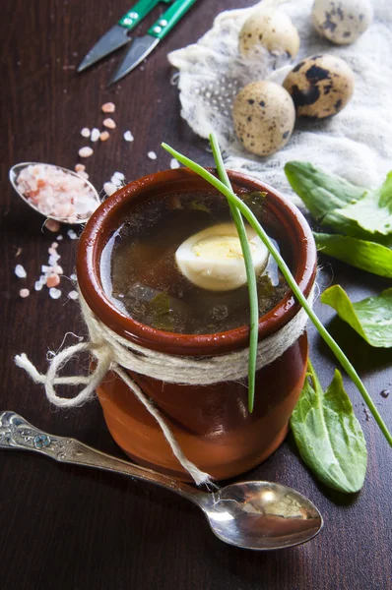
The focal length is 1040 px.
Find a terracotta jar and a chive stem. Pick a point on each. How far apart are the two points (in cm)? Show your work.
Terracotta jar: pixel (216, 404), depth ≈ 35.6 cm
Chive stem: pixel (249, 272), depth ≈ 33.7 cm
Gap across the image ≈ 4.6 cm
Depth gap = 35.6 - 33.7 = 1.9 cm
Distance = √(gap across the image² + depth gap²) = √(4.6² + 1.9²) = 5.0 cm
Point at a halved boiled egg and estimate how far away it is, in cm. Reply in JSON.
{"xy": [220, 258], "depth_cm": 36.4}
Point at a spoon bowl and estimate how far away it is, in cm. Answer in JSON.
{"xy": [262, 515], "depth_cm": 38.0}
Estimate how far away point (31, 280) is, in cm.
46.8
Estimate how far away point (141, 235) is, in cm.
37.9
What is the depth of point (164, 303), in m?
0.356
